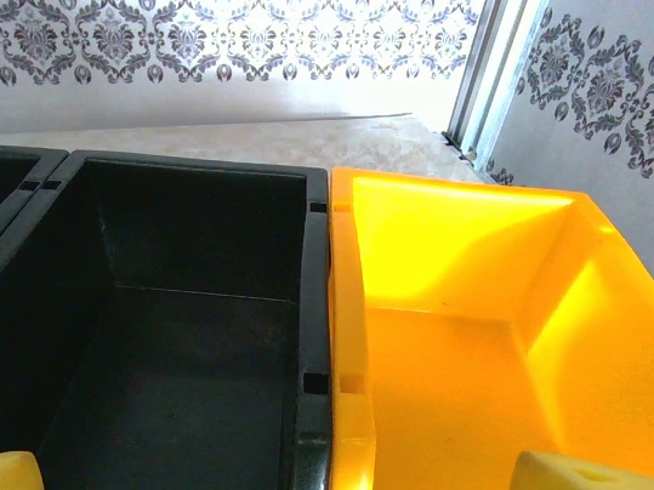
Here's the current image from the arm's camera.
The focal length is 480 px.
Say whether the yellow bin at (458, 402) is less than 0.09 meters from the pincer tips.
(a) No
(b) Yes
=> a
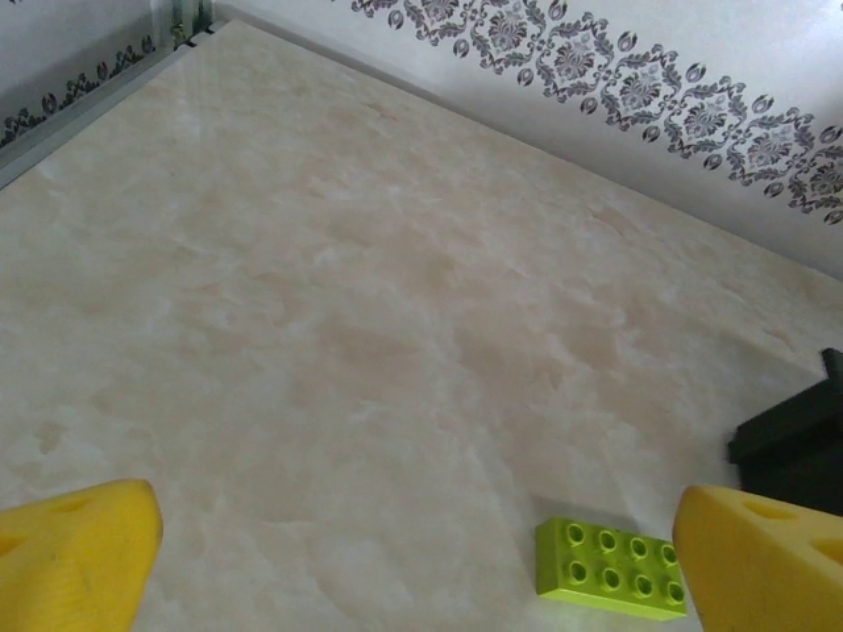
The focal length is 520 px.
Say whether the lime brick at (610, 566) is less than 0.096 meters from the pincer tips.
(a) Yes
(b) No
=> b
